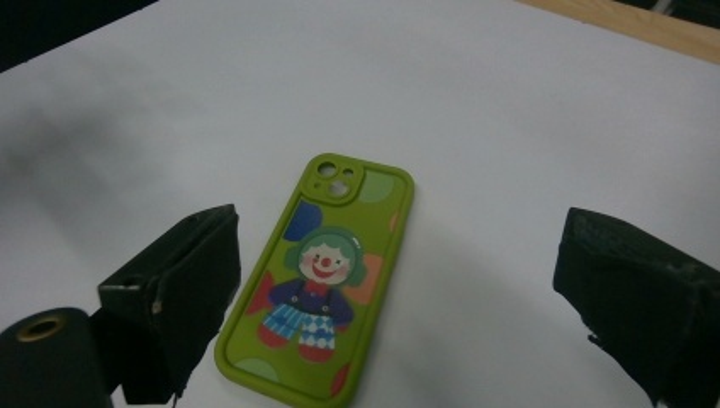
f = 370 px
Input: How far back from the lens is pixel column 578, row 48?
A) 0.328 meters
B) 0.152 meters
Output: A
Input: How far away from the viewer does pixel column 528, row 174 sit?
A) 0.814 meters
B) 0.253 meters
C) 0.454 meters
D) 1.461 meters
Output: B
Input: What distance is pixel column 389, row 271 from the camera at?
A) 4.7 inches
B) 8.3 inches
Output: B
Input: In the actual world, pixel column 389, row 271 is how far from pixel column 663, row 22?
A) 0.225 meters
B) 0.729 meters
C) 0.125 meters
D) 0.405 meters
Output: D
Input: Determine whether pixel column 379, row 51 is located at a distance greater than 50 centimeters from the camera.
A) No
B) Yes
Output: A
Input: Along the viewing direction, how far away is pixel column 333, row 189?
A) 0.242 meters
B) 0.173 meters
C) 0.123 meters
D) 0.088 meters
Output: A
